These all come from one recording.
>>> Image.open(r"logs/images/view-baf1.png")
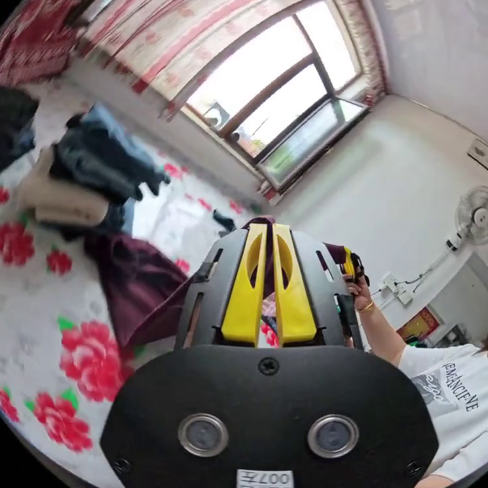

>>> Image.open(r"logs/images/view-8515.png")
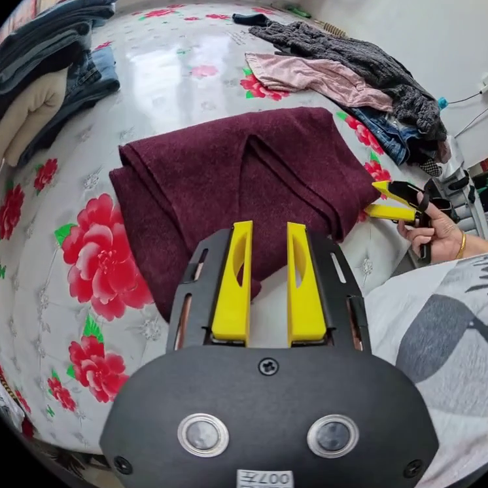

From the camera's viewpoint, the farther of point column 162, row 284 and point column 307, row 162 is point column 307, row 162.
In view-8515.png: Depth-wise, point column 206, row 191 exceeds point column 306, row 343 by 0.22 m.
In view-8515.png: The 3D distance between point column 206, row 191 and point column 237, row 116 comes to 0.18 m.
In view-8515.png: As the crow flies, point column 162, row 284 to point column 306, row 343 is 0.22 m.
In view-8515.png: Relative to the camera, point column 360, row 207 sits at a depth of 0.33 m.
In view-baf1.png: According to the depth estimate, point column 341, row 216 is 1.96 m from the camera.
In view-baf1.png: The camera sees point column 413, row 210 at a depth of 1.40 m.
